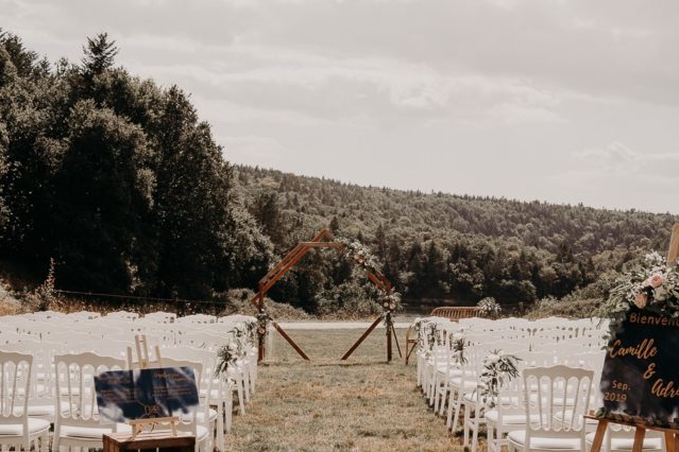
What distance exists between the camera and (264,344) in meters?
17.9

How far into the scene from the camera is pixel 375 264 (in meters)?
19.4

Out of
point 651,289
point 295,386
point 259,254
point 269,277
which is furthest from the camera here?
point 259,254

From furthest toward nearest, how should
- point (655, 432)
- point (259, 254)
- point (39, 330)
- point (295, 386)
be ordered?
point (259, 254) > point (295, 386) > point (39, 330) > point (655, 432)

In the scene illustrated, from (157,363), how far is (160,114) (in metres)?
38.5

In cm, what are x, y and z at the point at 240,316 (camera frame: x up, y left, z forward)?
(-168, 182, 1416)

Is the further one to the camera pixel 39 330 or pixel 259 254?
pixel 259 254

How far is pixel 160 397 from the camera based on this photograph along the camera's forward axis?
5635mm

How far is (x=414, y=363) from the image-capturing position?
17.9 meters

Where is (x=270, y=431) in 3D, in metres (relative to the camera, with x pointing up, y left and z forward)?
(-2.57, 0.87, 9.55)

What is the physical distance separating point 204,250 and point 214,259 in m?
1.05

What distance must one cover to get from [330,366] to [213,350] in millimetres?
7703

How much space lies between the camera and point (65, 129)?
39511mm

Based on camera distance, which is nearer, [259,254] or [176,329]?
[176,329]

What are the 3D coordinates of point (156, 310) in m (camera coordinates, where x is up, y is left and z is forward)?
(-3.63, 7.84, 32.85)

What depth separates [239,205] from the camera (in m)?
50.3

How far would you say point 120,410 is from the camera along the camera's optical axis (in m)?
5.52

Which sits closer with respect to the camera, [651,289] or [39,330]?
[651,289]

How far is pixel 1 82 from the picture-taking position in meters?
41.5

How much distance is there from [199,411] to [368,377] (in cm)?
844

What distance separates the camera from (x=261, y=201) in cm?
6265

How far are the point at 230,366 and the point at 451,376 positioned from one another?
9.90ft

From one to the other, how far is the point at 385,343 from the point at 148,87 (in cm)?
2502
